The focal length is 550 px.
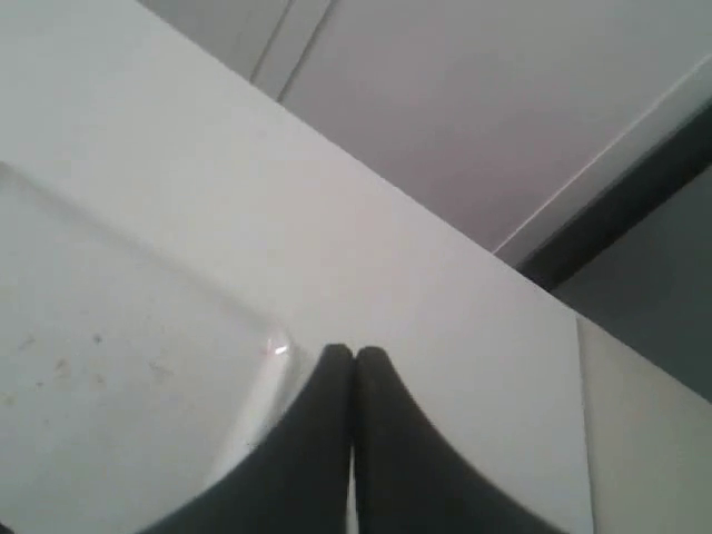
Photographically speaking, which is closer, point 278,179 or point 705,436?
point 278,179

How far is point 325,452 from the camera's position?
76mm

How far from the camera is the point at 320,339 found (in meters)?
0.431

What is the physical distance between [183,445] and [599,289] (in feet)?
2.906

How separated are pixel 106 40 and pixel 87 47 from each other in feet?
0.091

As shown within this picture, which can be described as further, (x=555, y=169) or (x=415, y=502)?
(x=555, y=169)

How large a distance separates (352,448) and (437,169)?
1.035 meters

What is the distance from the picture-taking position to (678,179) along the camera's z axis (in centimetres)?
91.5

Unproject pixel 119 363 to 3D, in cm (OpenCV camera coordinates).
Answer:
(-14.2, 7.2, 33.4)

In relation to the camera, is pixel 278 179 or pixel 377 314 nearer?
pixel 377 314

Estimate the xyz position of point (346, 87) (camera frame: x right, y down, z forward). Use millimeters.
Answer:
(-16, -303, 1060)

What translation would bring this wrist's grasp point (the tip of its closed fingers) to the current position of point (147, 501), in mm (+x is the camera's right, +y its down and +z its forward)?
(-109, 104, 172)

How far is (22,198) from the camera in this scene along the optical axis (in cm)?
37.6

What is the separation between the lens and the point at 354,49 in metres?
1.015

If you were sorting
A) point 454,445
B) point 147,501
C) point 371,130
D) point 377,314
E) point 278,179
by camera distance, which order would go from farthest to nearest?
1. point 371,130
2. point 278,179
3. point 377,314
4. point 454,445
5. point 147,501

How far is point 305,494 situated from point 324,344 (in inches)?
14.44

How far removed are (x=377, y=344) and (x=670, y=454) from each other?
1.159ft

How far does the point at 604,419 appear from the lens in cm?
55.7

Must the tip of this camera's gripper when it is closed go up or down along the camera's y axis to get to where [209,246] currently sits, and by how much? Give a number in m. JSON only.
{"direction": "up", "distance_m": 0.030}

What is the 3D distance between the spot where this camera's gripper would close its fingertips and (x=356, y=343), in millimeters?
331

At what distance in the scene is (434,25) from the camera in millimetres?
952

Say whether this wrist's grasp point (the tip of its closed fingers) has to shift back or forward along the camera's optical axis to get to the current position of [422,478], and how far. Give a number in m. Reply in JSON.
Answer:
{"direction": "back", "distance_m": 0.050}

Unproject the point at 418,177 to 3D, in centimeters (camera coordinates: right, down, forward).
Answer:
(13.2, -13.8, 112.6)

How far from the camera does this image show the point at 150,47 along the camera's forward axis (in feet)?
1.909

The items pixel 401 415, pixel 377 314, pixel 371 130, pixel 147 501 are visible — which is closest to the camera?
pixel 401 415

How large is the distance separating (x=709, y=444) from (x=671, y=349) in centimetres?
30.2

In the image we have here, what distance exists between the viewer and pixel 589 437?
1.723 ft
